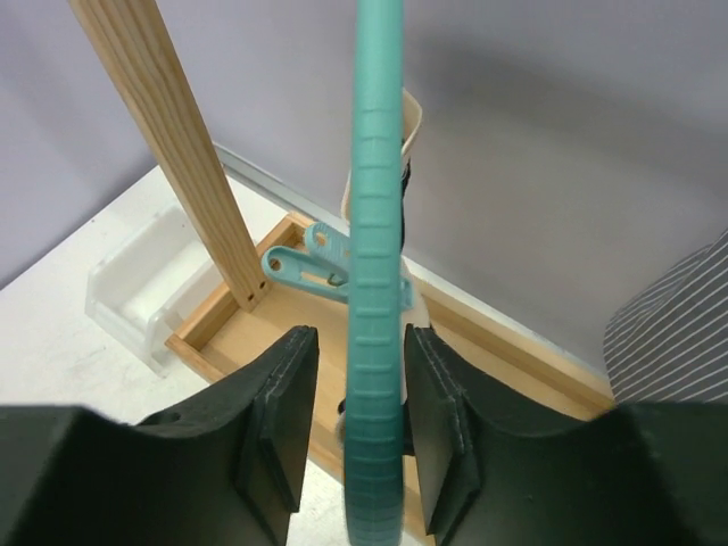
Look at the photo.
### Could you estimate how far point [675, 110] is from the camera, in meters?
It's roughly 0.290 m from the lens.

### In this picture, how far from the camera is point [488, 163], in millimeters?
About 421 mm.

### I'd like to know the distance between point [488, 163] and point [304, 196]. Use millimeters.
Somewhere around 340 mm.

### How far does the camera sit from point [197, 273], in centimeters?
Estimated at 53.3 cm.

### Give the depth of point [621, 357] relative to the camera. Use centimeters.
Around 36.3 cm.

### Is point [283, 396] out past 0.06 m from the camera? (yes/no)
Yes

